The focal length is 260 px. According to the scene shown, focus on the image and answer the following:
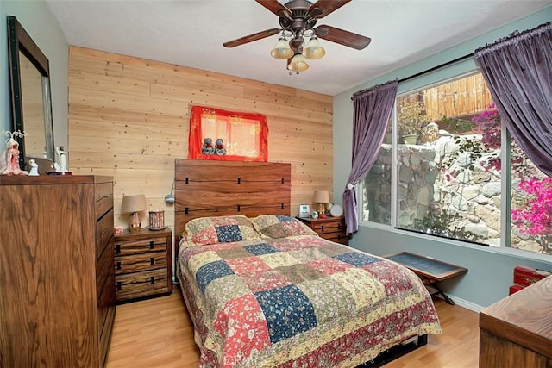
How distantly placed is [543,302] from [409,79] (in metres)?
3.27

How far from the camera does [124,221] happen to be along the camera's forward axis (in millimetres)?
3070

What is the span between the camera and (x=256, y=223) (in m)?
3.37

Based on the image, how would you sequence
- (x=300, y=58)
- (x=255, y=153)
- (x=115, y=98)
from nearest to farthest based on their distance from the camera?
(x=300, y=58) → (x=115, y=98) → (x=255, y=153)

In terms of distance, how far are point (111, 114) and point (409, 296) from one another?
11.4 ft

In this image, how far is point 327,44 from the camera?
279cm

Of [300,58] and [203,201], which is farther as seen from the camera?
[203,201]

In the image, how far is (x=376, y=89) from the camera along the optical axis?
3621 millimetres

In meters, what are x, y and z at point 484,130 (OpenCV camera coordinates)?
(2.10, -0.54, 2.64)

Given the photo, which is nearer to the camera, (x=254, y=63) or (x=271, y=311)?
(x=271, y=311)

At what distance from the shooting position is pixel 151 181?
319 cm

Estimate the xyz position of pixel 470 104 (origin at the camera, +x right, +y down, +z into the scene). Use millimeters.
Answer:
(2050, -836, 2760)

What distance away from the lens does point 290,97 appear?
13.5 ft

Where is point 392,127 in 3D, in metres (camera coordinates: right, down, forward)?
(1.59, -0.78, 3.59)

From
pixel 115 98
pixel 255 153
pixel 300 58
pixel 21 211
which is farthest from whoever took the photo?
pixel 255 153

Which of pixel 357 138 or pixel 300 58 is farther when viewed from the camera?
pixel 357 138

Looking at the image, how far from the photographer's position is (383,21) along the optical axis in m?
2.37

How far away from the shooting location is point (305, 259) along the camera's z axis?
2.31 metres

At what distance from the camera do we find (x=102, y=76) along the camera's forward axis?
2.94 m

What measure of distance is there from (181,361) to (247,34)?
2877 millimetres

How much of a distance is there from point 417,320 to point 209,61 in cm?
337

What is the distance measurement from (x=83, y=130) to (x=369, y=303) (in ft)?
10.7

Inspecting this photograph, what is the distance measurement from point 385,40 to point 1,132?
3.14 meters
